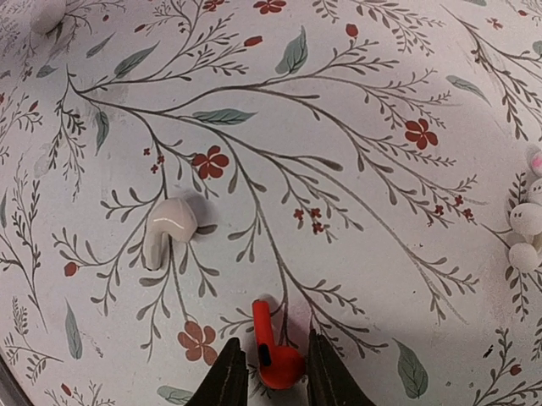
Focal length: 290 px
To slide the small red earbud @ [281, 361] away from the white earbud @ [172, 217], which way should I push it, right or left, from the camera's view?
right

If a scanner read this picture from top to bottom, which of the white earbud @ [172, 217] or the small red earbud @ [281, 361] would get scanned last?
the small red earbud

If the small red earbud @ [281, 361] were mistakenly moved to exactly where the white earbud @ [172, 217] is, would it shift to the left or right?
left

